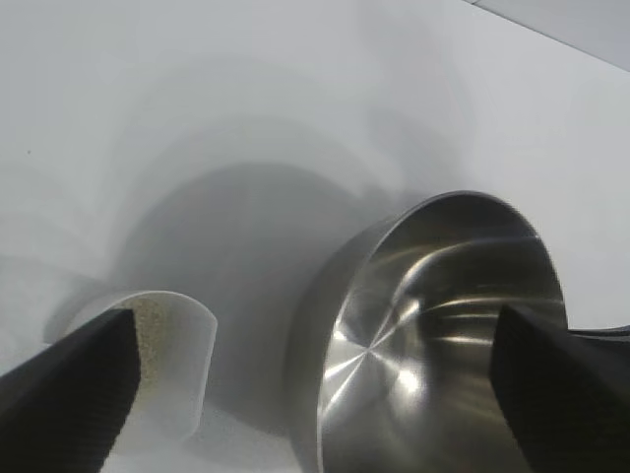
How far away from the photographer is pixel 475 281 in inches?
14.53

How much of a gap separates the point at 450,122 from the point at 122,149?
0.948 ft

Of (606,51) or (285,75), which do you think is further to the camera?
(606,51)

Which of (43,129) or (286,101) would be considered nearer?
(43,129)

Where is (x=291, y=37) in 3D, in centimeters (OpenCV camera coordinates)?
(-2.2, -13.9, 38.3)

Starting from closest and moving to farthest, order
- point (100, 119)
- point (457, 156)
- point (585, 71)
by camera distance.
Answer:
1. point (100, 119)
2. point (457, 156)
3. point (585, 71)

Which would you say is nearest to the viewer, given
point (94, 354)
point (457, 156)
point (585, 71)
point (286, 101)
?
point (94, 354)

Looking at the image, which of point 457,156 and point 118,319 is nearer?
point 118,319

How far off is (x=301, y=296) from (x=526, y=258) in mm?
157

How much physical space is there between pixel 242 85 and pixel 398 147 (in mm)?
143

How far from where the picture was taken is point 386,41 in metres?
0.435

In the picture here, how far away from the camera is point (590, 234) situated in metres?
0.550

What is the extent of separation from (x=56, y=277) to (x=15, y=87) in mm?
107

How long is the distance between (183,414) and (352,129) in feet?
0.817

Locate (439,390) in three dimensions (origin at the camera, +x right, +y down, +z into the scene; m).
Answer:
(0.086, 0.122, 0.373)

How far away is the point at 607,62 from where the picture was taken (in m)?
0.627

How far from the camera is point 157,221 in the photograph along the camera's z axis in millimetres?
316

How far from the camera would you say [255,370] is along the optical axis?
0.338 metres

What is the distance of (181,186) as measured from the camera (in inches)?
12.87

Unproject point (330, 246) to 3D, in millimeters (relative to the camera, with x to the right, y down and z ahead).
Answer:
(7, 18, 380)

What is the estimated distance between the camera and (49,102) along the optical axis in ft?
0.953

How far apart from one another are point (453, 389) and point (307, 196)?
0.176 metres

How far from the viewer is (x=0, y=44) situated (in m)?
0.280
